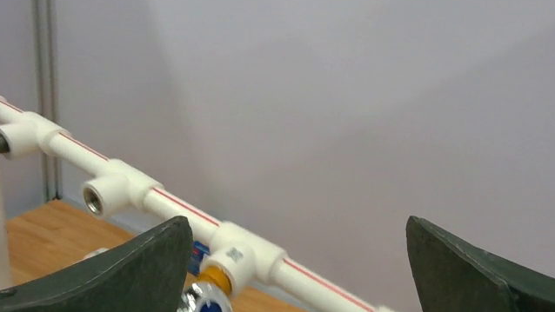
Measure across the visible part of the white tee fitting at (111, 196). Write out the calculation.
Actual span ≈ 5.9 cm
Edge pixels: (93, 215), (138, 170)
Span in the image = sqrt((138 - 93)^2 + (215 - 170)^2) = 64 px
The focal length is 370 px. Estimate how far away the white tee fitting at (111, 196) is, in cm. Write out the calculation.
Depth = focal length * actual span / span in the image = 370 * 5.9 / 64 = 34.1 cm
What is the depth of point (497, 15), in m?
0.554
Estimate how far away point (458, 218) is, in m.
0.670
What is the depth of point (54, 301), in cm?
6.7
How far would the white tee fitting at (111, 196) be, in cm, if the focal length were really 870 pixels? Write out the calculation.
Depth = focal length * actual span / span in the image = 870 * 5.9 / 64 = 80.2 cm
